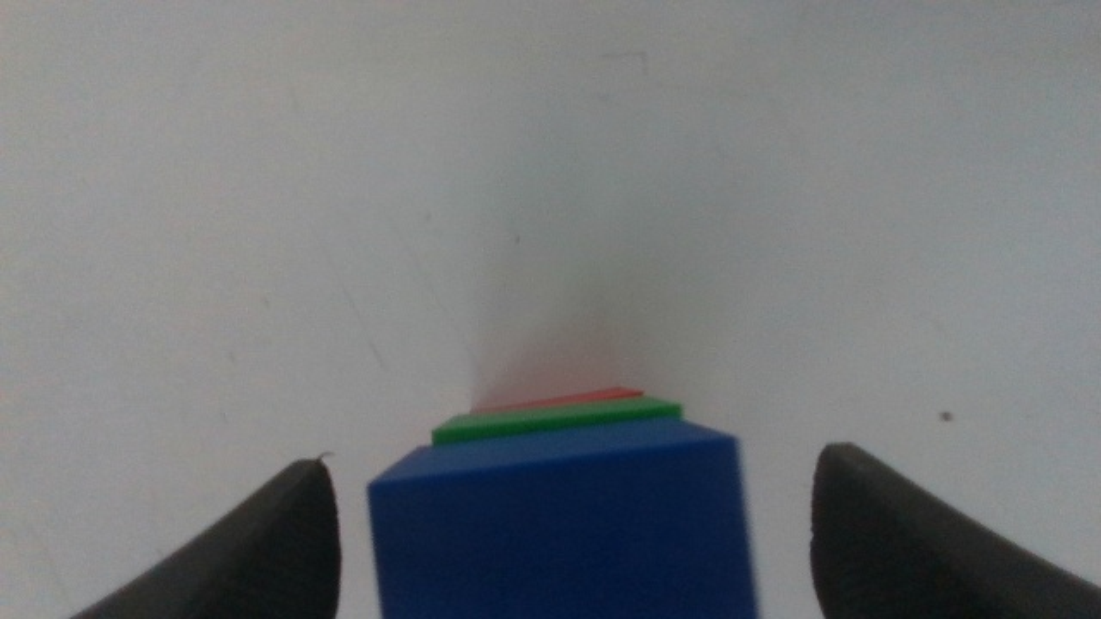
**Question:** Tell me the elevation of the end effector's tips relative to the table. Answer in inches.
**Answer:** 5.0

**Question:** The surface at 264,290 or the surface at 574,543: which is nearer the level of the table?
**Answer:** surface at 264,290

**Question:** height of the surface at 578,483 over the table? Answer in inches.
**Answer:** 4.6

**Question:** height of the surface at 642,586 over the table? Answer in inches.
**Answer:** 4.6

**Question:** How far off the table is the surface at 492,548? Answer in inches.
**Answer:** 4.7

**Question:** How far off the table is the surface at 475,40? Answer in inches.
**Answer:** 0.0

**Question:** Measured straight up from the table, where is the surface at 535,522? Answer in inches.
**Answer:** 4.7

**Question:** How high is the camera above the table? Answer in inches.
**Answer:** 9.7

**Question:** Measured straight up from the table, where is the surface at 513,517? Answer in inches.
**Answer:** 4.7

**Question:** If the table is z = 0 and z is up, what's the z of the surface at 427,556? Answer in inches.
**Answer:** 4.7

